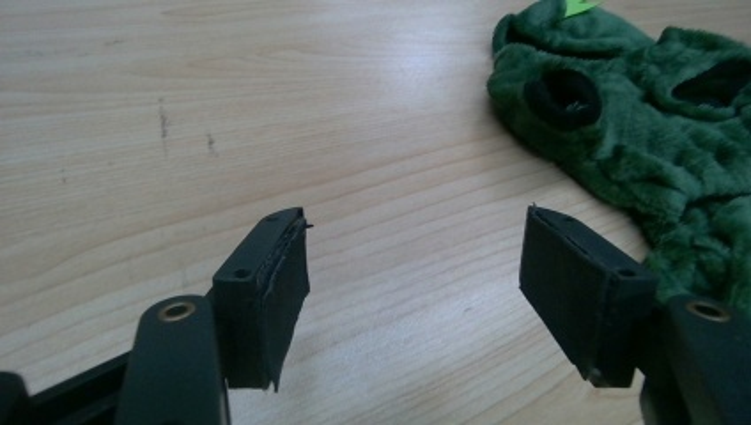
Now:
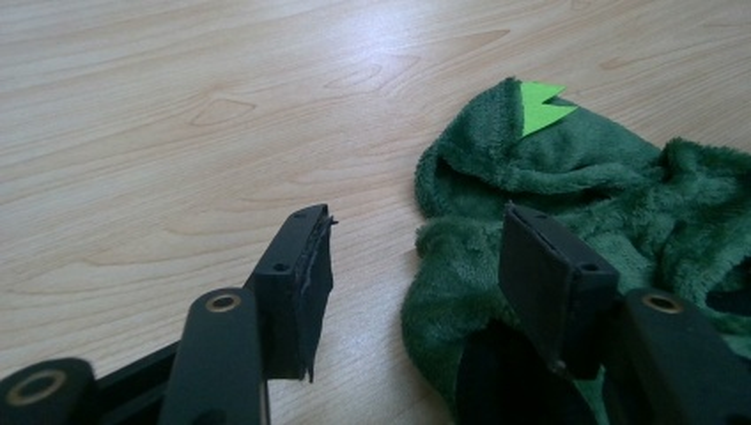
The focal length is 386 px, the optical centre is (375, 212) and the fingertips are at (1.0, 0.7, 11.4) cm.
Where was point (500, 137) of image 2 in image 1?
[551, 16]
